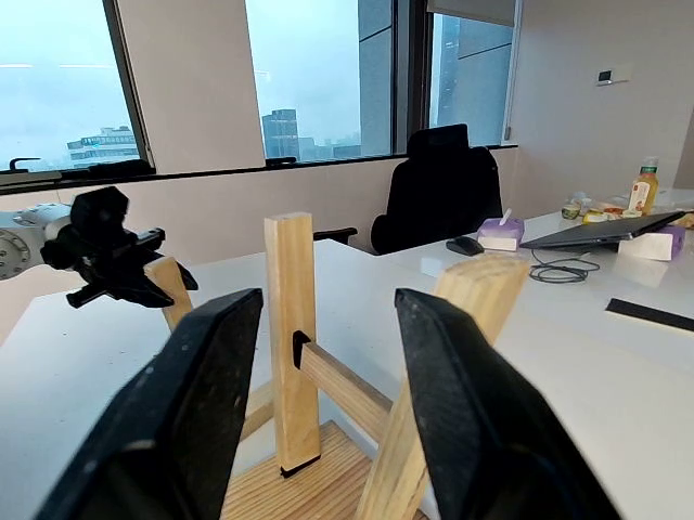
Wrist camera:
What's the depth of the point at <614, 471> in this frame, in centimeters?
About 27.9 centimeters.
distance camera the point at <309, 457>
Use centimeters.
About 28.5 centimeters.
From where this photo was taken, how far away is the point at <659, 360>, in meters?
About 0.410 meters.
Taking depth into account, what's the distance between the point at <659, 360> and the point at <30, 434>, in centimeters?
About 74.5 centimeters.
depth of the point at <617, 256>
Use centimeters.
About 75.6 centimeters.
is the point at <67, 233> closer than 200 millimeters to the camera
No.
